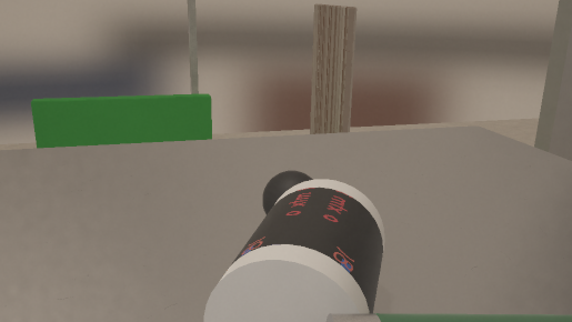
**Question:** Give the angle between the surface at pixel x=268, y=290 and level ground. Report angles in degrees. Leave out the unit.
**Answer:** 90

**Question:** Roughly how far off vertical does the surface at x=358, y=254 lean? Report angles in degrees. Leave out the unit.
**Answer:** 42

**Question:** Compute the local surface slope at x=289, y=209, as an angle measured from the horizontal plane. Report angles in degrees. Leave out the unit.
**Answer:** 20

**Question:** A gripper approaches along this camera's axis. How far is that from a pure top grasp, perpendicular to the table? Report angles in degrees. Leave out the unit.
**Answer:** 74

